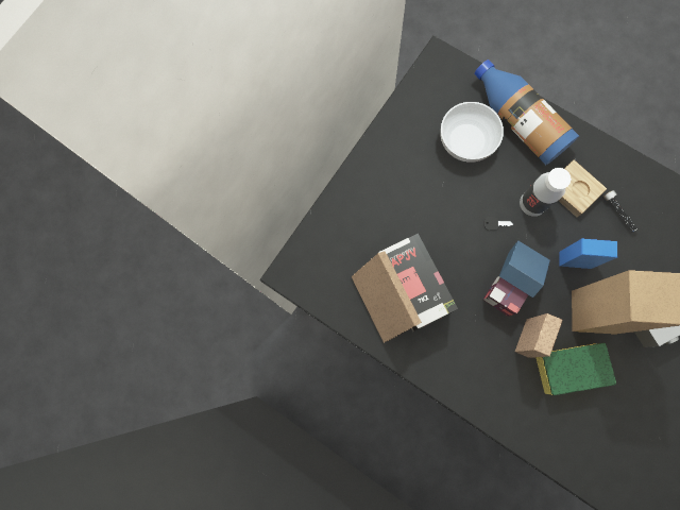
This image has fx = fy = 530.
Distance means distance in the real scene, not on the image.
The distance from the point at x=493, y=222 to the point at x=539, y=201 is 3.2 inches.
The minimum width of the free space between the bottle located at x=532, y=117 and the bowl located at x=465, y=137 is 0.3 inches.
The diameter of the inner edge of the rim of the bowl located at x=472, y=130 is 3.6 inches.
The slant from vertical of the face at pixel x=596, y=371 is 90°.
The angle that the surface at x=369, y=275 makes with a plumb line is 28°.
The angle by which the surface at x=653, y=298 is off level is 0°.
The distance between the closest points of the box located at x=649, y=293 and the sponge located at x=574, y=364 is 0.6 inches.
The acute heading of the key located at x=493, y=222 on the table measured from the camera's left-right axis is 4°.
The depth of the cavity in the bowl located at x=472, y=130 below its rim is 1.5 inches.
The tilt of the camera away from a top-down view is 12°.
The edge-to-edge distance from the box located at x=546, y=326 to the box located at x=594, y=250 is 3.8 inches.
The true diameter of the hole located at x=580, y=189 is 1.1 inches.
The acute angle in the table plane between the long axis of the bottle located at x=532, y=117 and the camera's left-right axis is 51°.
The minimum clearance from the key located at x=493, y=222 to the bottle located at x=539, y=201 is 1.1 inches.
